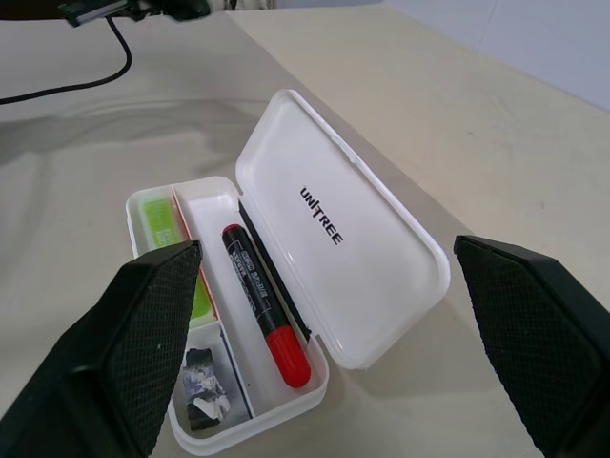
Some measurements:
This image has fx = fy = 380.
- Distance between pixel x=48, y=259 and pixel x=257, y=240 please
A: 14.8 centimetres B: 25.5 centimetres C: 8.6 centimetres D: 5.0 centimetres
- A
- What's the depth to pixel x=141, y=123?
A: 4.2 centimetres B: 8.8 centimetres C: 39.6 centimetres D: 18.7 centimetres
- C
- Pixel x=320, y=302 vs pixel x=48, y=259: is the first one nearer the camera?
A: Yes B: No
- A
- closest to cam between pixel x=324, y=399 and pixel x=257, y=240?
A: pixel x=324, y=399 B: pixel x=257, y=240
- A
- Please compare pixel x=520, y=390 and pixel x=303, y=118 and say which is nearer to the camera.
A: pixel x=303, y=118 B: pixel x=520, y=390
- B
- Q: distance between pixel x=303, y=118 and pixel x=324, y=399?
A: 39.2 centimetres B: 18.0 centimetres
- B
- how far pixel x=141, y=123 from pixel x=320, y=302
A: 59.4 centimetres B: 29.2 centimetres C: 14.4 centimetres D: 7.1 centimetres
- B
